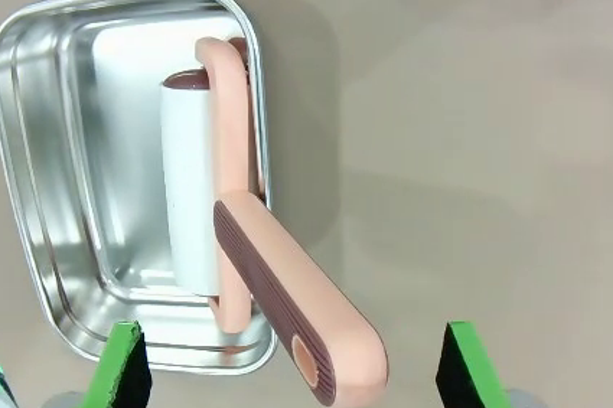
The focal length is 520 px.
What's the depth to the pink-handled roller @ x=336, y=348, in cm? A rough figure will do. Write numbers in words.

twelve centimetres

What is the longest measurement of the lint roller @ x=185, y=91, in cm? A rough figure will do. Write numbers in words.

ten centimetres

